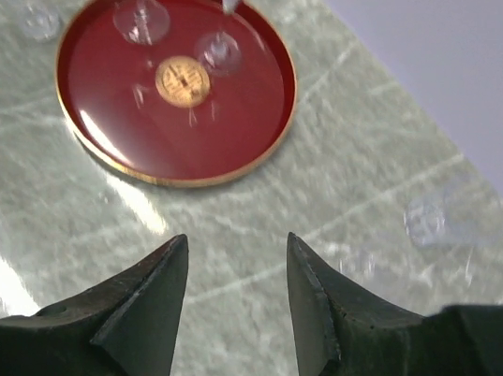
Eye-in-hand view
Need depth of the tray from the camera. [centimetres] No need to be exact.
Looks like 46 centimetres.
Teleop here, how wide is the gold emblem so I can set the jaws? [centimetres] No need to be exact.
Roughly 7 centimetres.
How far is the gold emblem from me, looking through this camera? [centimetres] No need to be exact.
49 centimetres from the camera.
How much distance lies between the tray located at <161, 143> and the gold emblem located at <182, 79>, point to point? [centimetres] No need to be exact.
~10 centimetres
